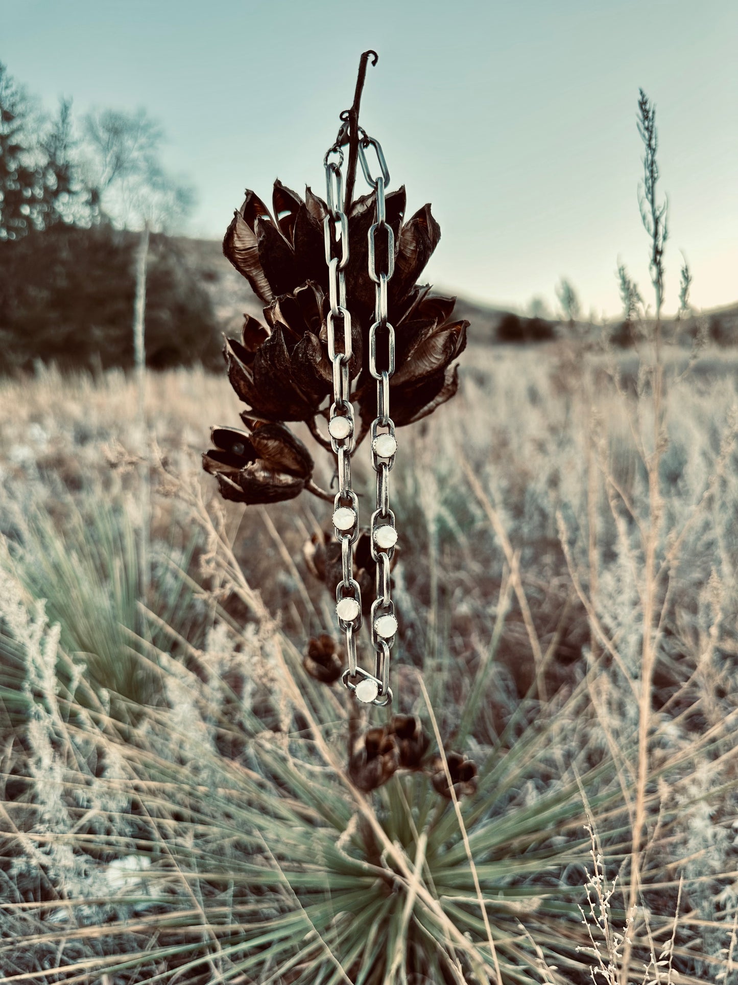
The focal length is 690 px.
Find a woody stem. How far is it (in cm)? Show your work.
Location: (355, 127)
Endpoints: (346, 212), (365, 52)
Apparent size = sqrt((365 - 346)**2 + (212 - 52)**2) = 161 px
Actual size ~ 6.4 cm
Depth = focal length * actual size / apparent size = 690 * 6.4 / 161 = 27.4 cm
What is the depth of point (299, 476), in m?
0.344
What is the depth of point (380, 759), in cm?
39.4
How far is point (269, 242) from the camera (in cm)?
29.2
